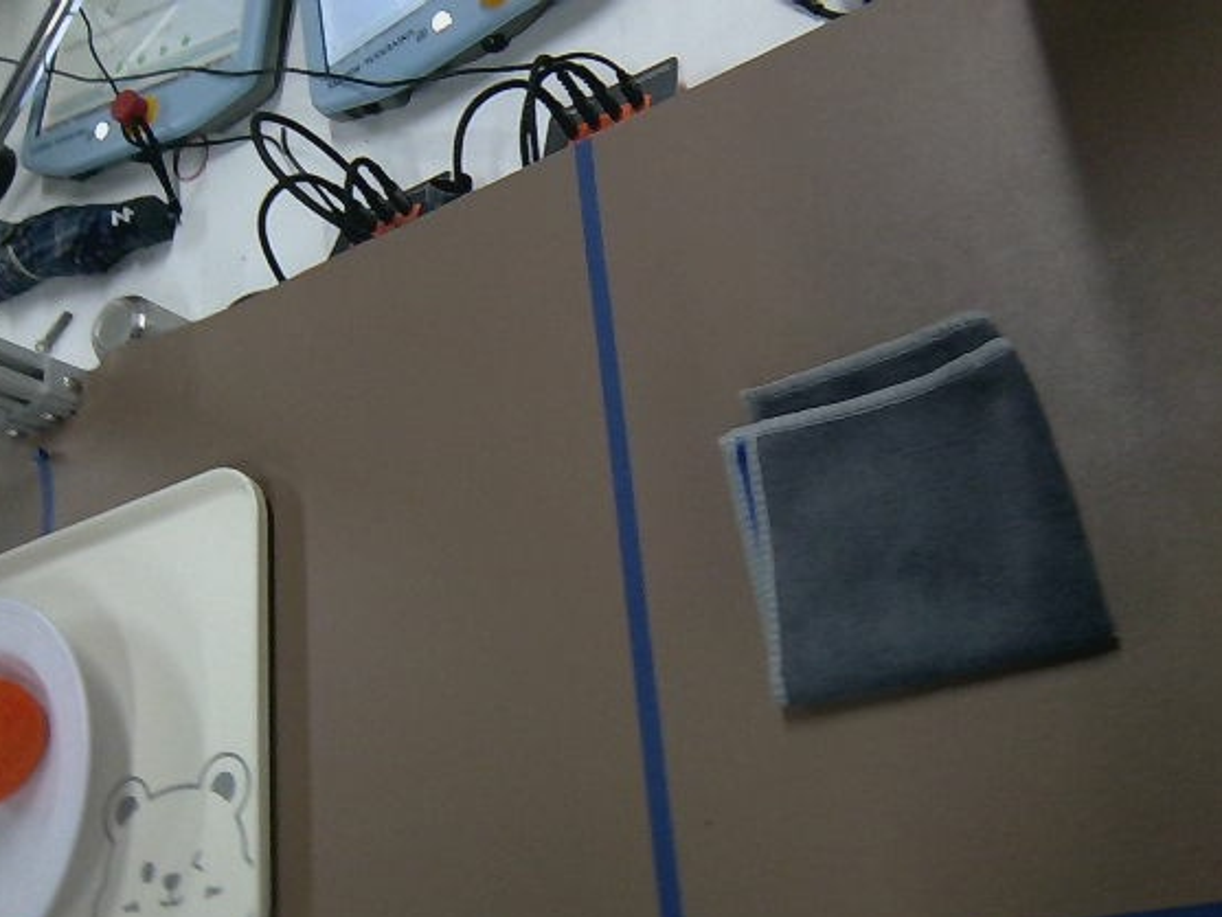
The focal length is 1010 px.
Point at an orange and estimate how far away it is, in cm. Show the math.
Pixel: (16, 722)
Opposite edges: (16, 685), (16, 790)
Apparent span = 790 − 685 = 105 px
Real span ≈ 5.8 cm
Depth = focal length × real span / apparent span = 1010 × 5.8 / 105 = 55.8 cm
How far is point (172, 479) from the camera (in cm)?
58.9
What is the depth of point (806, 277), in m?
0.440
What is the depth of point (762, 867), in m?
0.386
